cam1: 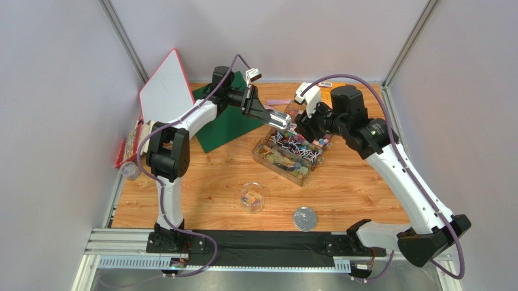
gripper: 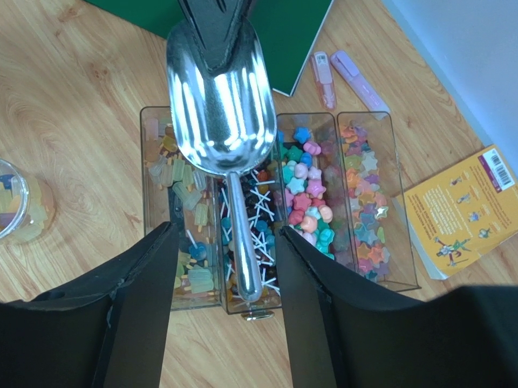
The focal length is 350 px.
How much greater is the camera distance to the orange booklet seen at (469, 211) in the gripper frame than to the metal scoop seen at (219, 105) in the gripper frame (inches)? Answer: 13.0 inches
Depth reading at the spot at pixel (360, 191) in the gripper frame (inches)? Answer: 18.7 inches
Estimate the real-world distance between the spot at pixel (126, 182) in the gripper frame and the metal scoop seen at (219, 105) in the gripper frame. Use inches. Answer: 10.5 inches
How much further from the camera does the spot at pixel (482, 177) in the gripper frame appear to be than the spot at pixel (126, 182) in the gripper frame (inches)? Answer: 4.9 inches
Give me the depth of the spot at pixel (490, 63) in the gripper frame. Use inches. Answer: 20.9 inches
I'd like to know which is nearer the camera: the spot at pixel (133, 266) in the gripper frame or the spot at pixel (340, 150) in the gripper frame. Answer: The spot at pixel (133, 266) in the gripper frame
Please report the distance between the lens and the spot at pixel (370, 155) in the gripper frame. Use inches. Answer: 19.7 inches
